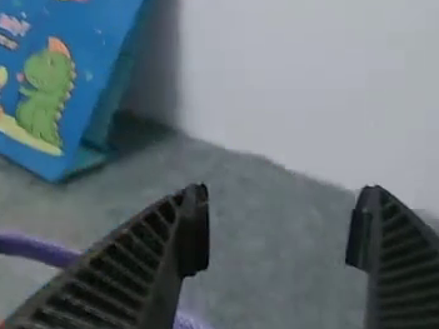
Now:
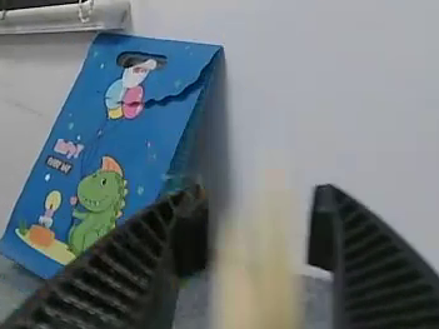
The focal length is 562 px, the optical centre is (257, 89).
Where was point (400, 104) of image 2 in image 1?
[346, 15]
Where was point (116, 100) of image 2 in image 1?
out of view
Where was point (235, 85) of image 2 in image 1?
out of view
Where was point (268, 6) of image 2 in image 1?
out of view
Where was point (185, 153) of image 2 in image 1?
[134, 42]
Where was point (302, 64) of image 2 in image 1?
out of view
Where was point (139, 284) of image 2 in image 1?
on the gripper
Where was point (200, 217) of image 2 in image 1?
on the gripper
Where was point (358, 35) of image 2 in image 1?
out of view
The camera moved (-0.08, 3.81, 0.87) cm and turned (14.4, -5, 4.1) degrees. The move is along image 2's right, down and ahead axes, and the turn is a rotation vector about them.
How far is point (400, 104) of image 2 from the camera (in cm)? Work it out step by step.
Match in image 1: (346, 15)
Lens distortion: small
With the camera's turn undone = (346, 15) rotated by (-14.4, 5, -4.1) degrees = (396, 149)
Disparity in y = 149 - 104 = 45 px
Pixels from centre = 149 - 89 = 60 px
Depth = (focal length * move down - pixels from centre * move ahead) / disparity = (562 * 3.81 - 60 * 0.87) / 45 = (2141.22 - 52.2) / 45 = 2089.02 / 45 = 46.4 cm
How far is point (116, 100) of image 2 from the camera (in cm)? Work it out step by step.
Match in image 1: out of view, so can't triangulate
Depth by eye ≈ 59.5 cm
